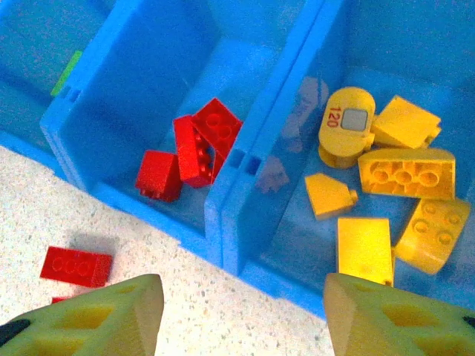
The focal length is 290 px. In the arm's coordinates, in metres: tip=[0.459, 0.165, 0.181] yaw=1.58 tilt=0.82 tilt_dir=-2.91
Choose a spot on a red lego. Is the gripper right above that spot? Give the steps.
Red lego: pixel (78, 267)
Going straight down, the gripper lands at: (280, 285)
Error right in the picture ≈ -0.198 m
Error up in the picture ≈ 0.017 m
Picture right, in the arm's axes = (cos(yaw), sin(yaw)) = (cos(1.58), sin(1.58)) = (-0.009, 1.000)
Picture up, in the arm's axes = (-sin(yaw), cos(yaw)) = (-1.000, -0.009)
Move = error right × picture right + error up × picture up = -0.198 × (-0.009, 1.000) + 0.017 × (-1.000, -0.009) = (-0.015, -0.198) m
New position = tip + move = (0.459, 0.165) + (-0.015, -0.198) = (0.444, -0.033) m
Length of the move = √((-0.015)² + (-0.198)²) = 0.199 m
Lined up (within 0.02 m)? 0.199 ≥ 0.02, so no
